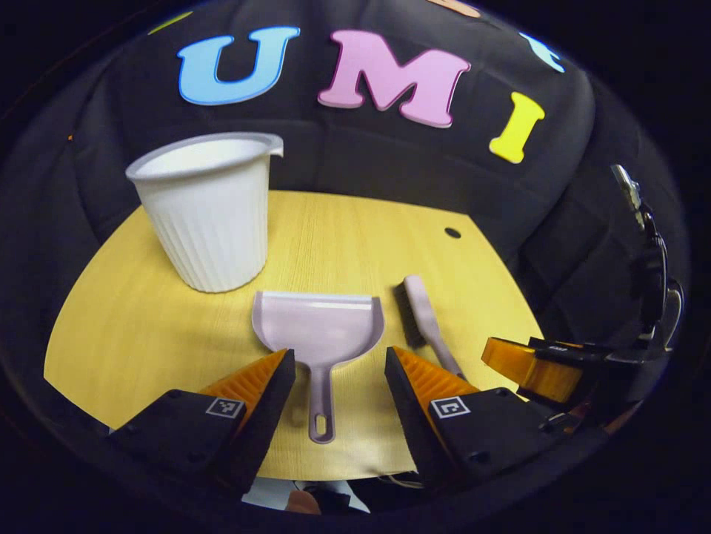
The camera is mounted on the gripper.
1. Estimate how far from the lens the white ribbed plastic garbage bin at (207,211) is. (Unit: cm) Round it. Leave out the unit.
25
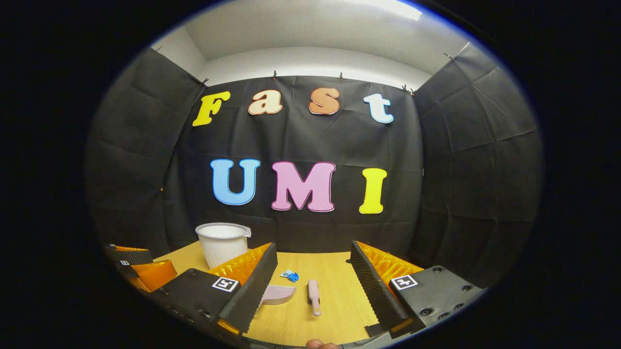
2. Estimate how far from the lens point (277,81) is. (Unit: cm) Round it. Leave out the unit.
94
